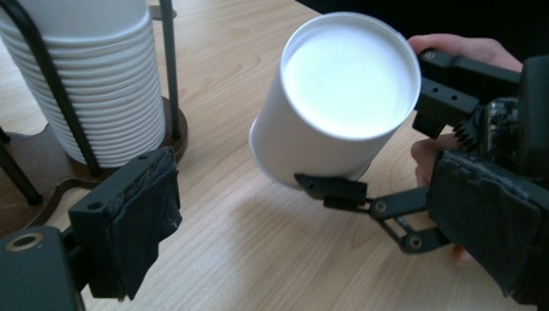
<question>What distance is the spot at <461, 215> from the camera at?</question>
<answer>It's 7.7 centimetres away.</answer>
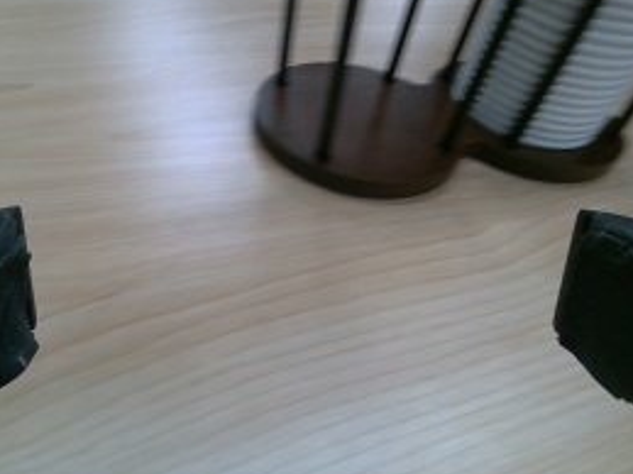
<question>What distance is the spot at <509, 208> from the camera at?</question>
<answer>It's 26.2 centimetres away.</answer>
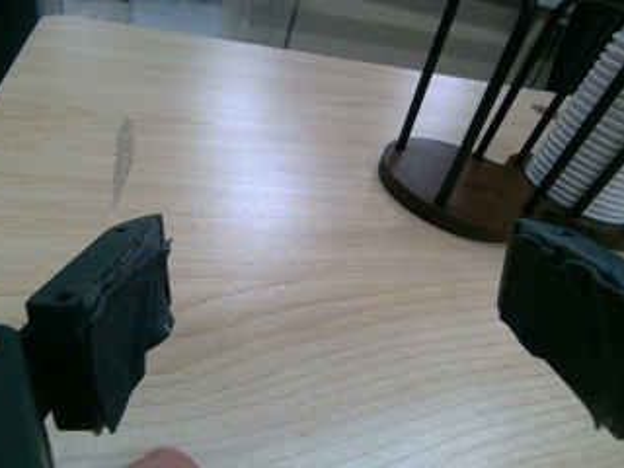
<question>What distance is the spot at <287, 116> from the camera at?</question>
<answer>It's 32.2 centimetres away.</answer>
